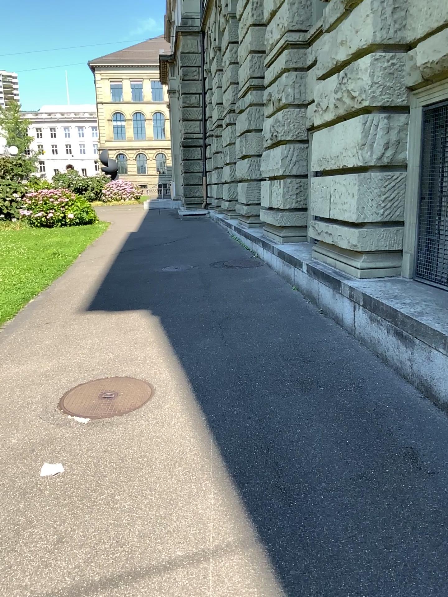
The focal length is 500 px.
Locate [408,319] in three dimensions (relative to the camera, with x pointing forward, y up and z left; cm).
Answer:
(352, -20, -131)

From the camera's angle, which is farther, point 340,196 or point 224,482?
point 340,196

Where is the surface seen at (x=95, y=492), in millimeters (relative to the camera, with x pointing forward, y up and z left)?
(2479, -999, 635)

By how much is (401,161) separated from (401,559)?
3.52 meters

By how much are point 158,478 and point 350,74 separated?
393 centimetres

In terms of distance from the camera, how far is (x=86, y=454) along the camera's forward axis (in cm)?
281

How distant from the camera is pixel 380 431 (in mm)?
2885

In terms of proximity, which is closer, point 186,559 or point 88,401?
point 186,559

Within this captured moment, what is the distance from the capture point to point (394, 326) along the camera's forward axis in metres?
3.73

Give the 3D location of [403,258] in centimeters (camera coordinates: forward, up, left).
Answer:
(467, 31, -170)

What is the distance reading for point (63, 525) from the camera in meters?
2.25

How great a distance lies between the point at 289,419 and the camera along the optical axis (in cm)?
309

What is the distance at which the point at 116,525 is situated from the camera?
224 centimetres

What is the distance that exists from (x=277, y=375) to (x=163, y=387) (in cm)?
87

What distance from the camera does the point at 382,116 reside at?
14.8 feet

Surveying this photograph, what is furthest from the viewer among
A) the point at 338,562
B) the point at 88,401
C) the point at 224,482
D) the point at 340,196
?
the point at 340,196

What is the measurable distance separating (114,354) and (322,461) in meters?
2.42

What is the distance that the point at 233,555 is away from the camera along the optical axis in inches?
80.0

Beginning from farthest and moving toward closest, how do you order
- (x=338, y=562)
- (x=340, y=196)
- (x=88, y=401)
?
(x=340, y=196) > (x=88, y=401) > (x=338, y=562)

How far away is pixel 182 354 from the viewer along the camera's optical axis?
4.35m

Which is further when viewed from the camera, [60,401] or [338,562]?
[60,401]

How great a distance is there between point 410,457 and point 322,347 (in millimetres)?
1744

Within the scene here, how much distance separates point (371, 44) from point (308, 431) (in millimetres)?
3515
